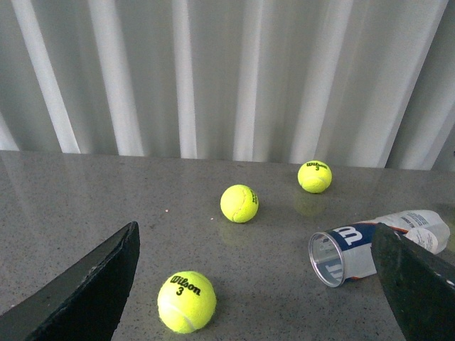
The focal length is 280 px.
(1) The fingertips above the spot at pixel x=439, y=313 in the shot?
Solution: yes
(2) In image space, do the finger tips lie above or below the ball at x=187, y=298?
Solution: above
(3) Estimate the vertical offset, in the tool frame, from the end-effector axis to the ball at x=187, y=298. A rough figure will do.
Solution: 206 mm down
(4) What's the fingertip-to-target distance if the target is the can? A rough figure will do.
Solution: 287 mm
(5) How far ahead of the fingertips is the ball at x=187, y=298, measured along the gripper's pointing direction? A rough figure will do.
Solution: 125 mm
